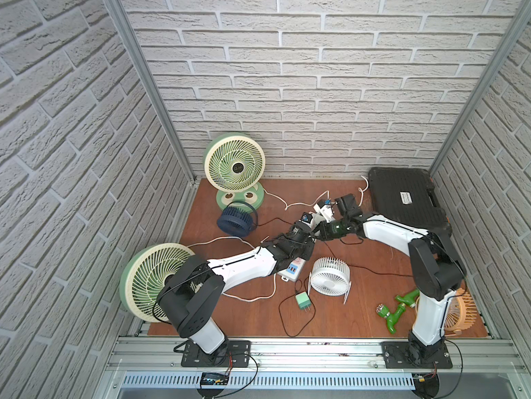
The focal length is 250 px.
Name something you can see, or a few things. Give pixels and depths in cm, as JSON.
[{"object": "green usb charger", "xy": [303, 297], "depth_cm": 85.0}, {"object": "small navy blue fan", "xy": [232, 221], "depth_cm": 92.2}, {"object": "black usb cable", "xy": [295, 295], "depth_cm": 84.9}, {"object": "black tool case", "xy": [409, 193], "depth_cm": 107.7}, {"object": "white fan cable", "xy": [205, 240], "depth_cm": 101.0}, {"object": "small white desk fan", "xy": [330, 276], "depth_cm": 78.7}]
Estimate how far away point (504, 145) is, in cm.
80.7
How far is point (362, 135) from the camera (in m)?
1.081
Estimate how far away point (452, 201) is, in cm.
108.1
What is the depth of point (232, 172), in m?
0.939
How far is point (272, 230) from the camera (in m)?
1.031
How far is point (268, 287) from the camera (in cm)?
89.1
